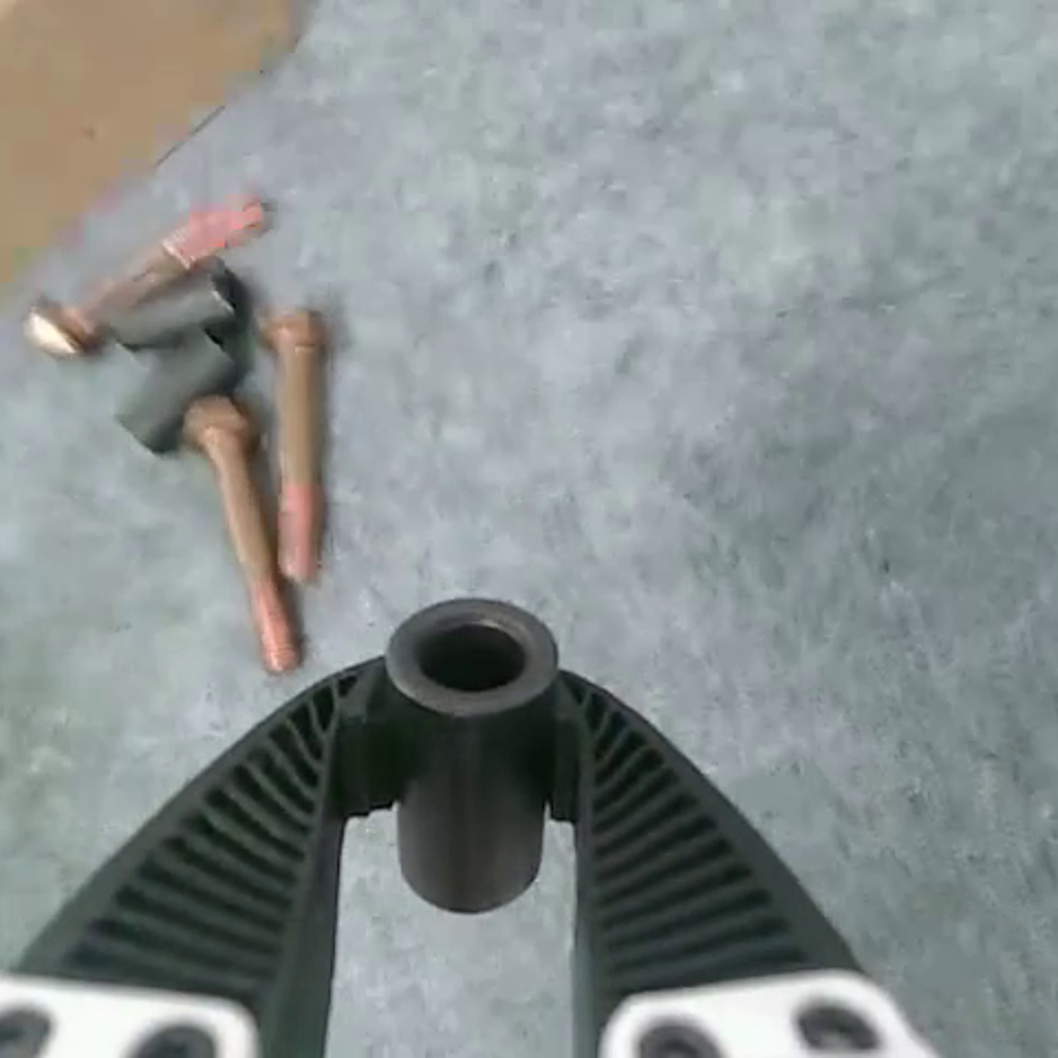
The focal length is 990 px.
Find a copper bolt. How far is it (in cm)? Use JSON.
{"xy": [221, 428], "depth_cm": 26.3}
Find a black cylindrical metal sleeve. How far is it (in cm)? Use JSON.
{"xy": [494, 737], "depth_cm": 10.8}
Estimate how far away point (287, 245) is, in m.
0.291
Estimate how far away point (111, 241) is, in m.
0.309
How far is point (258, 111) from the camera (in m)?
0.307
